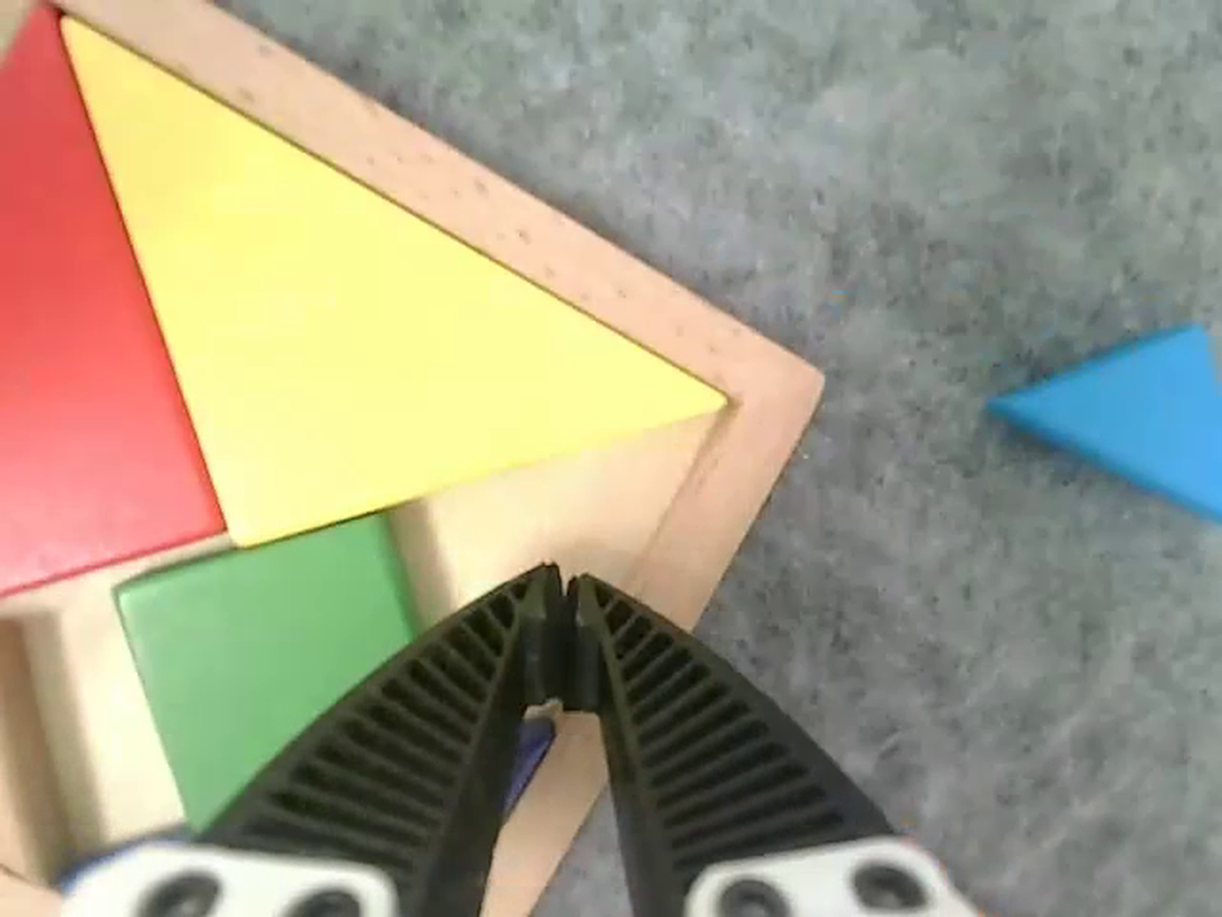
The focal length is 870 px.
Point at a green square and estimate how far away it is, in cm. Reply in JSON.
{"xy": [252, 639], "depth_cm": 12.0}
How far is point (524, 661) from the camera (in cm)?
11.1
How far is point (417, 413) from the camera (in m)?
0.12
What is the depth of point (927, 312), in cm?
13.8
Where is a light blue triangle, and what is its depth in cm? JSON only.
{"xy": [1138, 409], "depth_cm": 13.4}
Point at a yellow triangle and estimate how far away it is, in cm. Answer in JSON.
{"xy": [367, 363], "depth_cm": 11.9}
